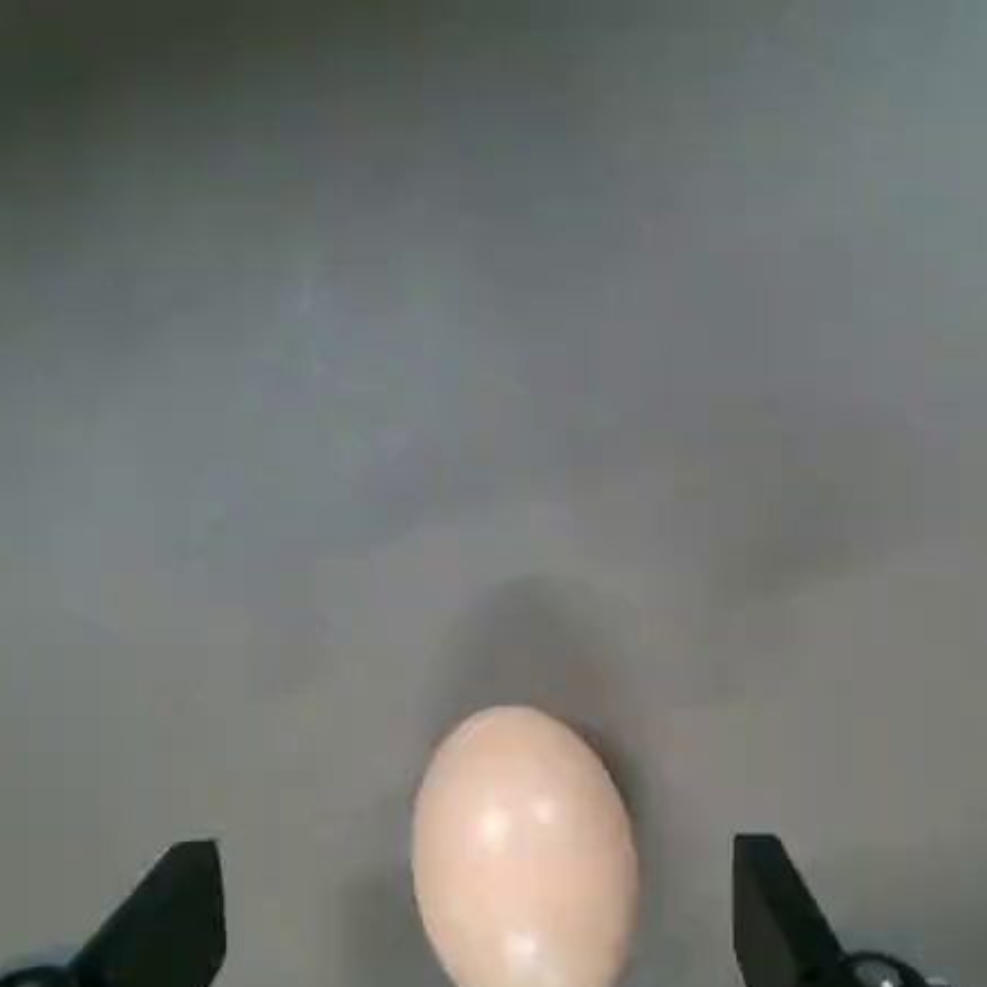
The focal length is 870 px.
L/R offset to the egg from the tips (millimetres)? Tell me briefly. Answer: Just about 7 millimeters to the right.
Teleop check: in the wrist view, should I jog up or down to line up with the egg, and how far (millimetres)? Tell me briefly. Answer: Move 5 millimeters up.
